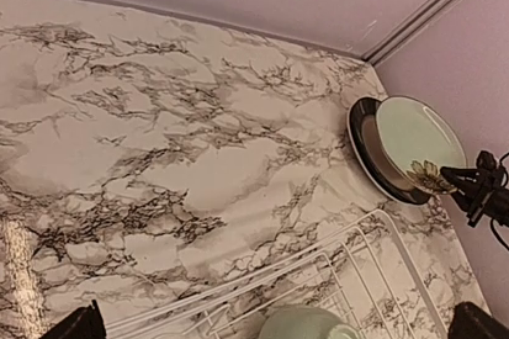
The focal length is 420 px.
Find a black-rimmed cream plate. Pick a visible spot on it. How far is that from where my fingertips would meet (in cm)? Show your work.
Where the fingertips would meet: at (275, 334), depth: about 9.3 cm
Black-rimmed cream plate: at (364, 131), depth: about 67.9 cm
Forward = object depth - fingertip depth = 67.9 - 9.3 = 58.6 cm
Right of the fingertips: about 15.2 cm
Down from the fingertips: about -3.1 cm
Distance = sqrt(forward^2 + right^2 + down^2) = sqrt(58.6^2 + 15.2^2 + (-3.1)^2) = 60.6 cm
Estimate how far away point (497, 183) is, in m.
0.592
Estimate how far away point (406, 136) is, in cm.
71.1
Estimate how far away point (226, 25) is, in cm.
68.1
